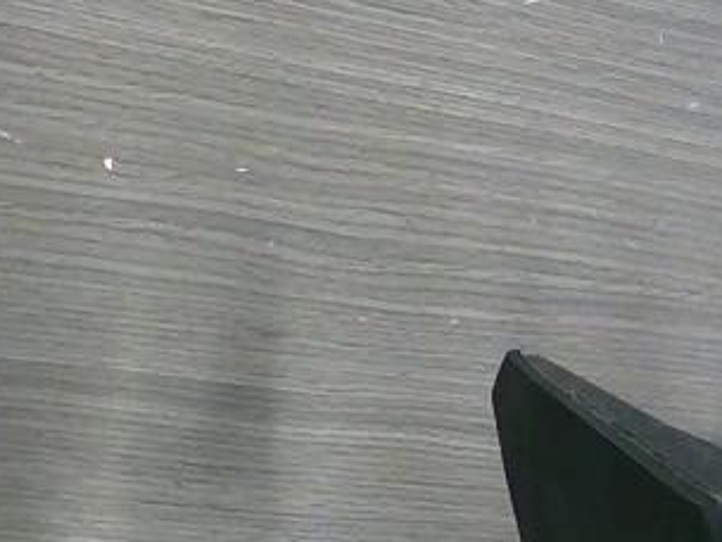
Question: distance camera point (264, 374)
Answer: 24.8 cm

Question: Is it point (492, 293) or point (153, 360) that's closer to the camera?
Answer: point (153, 360)

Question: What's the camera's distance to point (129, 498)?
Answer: 22.7 cm

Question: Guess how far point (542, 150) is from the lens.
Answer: 29.7 cm

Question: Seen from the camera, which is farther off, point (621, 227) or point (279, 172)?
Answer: point (621, 227)

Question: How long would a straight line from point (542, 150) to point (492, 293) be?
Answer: 5.0 cm

